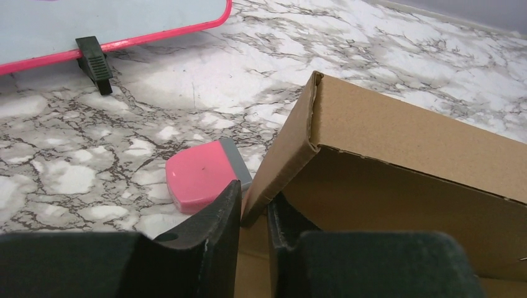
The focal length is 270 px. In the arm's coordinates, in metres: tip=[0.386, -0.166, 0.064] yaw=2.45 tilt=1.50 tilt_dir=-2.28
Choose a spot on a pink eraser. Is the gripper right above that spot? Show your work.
Pink eraser: pixel (202, 169)
Going straight down, the gripper lands at: (252, 186)
Gap right in the picture: about -0.028 m
Gap up in the picture: about 0.023 m
Picture right, in the arm's axes = (cos(yaw), sin(yaw)) = (cos(2.45), sin(2.45)) = (-0.770, 0.638)
Picture up, in the arm's axes = (-sin(yaw), cos(yaw)) = (-0.638, -0.770)
Move = gap right * picture right + gap up * picture up = -0.028 * (-0.770, 0.638) + 0.023 * (-0.638, -0.770) = (0.007, -0.036) m
Goal = tip + move = (0.386, -0.166) + (0.007, -0.036) = (0.393, -0.202) m
Length of the move = sqrt(0.007^2 + (-0.036)^2) = 0.037 m
Lined up (within 0.02 m)? 0.037 >= 0.02, so no
